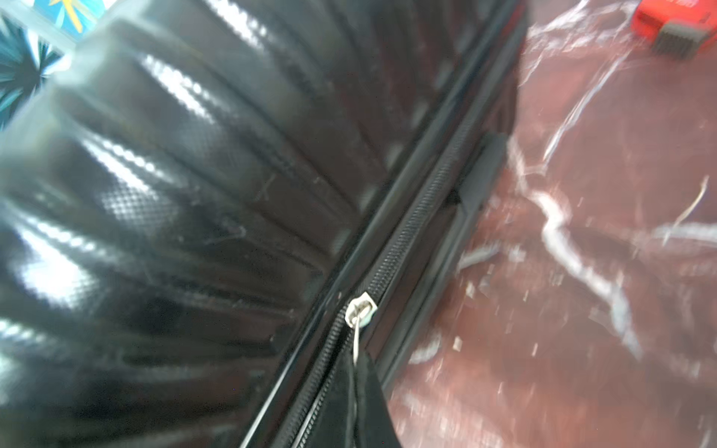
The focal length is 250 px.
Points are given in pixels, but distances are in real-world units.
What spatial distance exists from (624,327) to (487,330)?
76 millimetres

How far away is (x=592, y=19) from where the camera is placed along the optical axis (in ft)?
0.811

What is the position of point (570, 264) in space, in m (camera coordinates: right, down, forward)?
(0.155, 0.029, 0.179)

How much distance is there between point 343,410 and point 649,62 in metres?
0.331

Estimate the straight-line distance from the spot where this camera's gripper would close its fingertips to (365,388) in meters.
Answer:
0.024

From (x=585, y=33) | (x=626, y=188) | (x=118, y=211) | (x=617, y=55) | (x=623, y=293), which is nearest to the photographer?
(x=118, y=211)

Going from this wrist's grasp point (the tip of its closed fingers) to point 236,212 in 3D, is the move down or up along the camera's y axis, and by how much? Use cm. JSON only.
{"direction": "up", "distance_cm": 5.3}

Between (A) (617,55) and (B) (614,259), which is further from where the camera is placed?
(A) (617,55)

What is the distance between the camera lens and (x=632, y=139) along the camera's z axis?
19.1 centimetres

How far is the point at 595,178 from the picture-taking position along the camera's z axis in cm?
19.3

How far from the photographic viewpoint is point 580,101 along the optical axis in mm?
221

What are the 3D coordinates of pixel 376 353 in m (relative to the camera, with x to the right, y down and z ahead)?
(0.012, 0.063, 0.130)

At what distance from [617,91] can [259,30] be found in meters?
0.292

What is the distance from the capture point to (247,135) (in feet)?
0.206

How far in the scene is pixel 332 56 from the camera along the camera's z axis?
67mm

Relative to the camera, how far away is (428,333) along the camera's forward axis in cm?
20.5

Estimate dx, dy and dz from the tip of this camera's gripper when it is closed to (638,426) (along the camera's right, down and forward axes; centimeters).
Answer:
(15.5, 5.4, 4.2)

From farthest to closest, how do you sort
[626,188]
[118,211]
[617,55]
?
1. [617,55]
2. [626,188]
3. [118,211]

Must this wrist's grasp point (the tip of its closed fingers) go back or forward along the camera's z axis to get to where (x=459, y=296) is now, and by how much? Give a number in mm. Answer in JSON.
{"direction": "forward", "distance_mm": 110}

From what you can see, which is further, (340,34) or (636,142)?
(636,142)

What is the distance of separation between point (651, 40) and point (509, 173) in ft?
0.499

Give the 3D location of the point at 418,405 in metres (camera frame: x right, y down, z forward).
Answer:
(0.050, 0.129, 0.189)

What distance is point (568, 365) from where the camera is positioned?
15.9cm

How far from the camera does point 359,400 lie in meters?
0.068

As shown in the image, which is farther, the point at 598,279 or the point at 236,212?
the point at 598,279

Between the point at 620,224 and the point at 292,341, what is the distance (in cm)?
22.7

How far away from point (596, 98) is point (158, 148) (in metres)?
0.310
